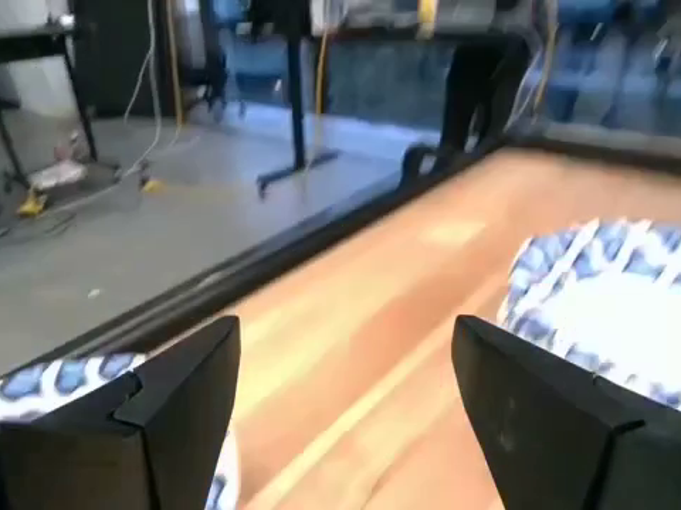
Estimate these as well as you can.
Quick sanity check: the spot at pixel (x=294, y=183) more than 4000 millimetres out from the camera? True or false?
False
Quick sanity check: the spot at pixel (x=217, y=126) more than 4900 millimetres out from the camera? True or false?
False
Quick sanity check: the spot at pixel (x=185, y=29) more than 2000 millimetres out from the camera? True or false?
True
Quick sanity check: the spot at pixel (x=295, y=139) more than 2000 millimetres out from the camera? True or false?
True
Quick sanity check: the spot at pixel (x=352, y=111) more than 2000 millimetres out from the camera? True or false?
True
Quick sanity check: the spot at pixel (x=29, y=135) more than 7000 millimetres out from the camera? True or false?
False
